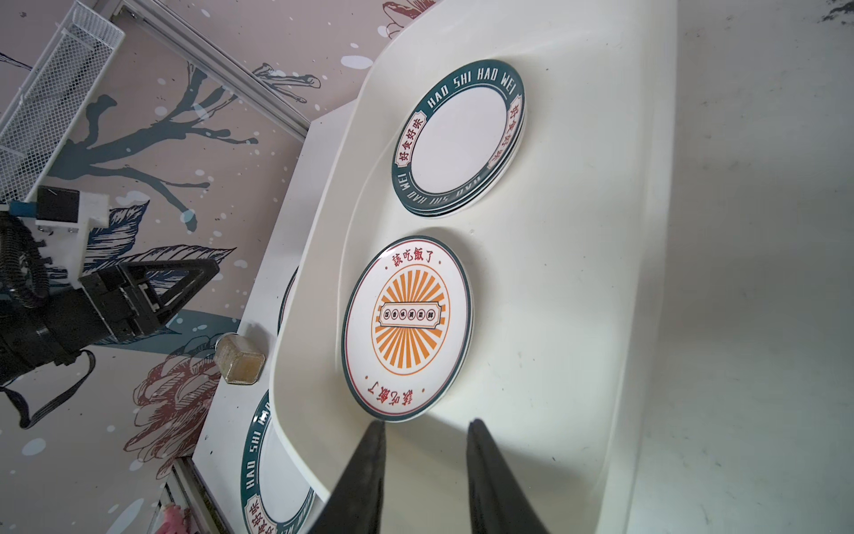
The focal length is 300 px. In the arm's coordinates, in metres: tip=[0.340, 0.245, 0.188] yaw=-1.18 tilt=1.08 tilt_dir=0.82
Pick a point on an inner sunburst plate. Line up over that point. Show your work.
Inner sunburst plate: at (406, 327)
Going straight down, the gripper lands at: (571, 431)
Offset right in the image ≈ -0.146 m
Offset up in the image ≈ 0.090 m
Image right, in the arm's axes = (cos(yaw), sin(yaw)) = (cos(-1.18), sin(-1.18)) = (0.381, -0.925)
Image up, in the arm's axes = (-sin(yaw), cos(yaw)) = (0.925, 0.381)
Move = offset right × image right + offset up × image up = -0.146 × (0.381, -0.925) + 0.090 × (0.925, 0.381) = (0.028, 0.169) m
Target = tip + move = (0.340, 0.245) + (0.028, 0.169) = (0.368, 0.414) m
Length of the move = √(0.028² + 0.169²) = 0.171 m
Lined up to begin with (within 0.02 m)? 0.171 ≥ 0.02, so no
